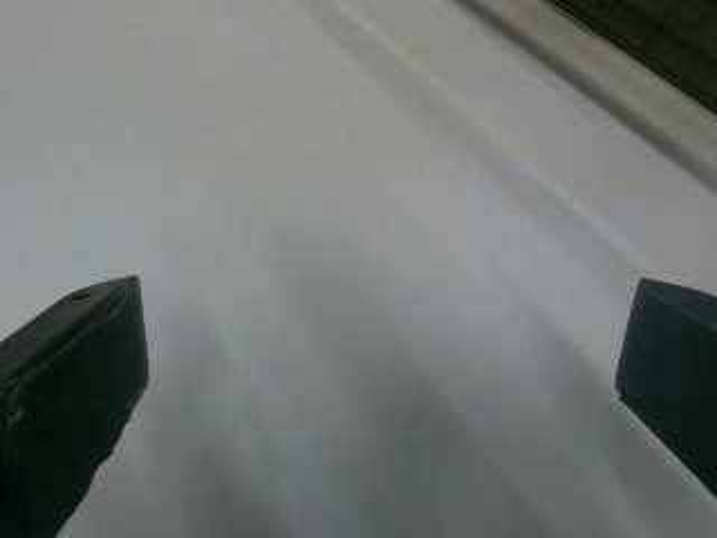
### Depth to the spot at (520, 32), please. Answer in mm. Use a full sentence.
The spot at (520, 32) is at a depth of 223 millimeters.

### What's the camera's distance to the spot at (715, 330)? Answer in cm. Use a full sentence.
Seen from the camera, the spot at (715, 330) lies at a depth of 7 centimeters.

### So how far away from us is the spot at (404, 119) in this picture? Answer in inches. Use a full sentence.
From where the picture was taken, the spot at (404, 119) is about 7 inches away.

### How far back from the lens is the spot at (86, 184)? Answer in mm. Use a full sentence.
The depth of the spot at (86, 184) is 147 millimeters.

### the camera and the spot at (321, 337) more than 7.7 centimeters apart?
Yes

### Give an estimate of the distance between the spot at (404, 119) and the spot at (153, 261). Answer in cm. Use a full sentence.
Going straight from the spot at (404, 119) to the spot at (153, 261) covers 10 centimeters.

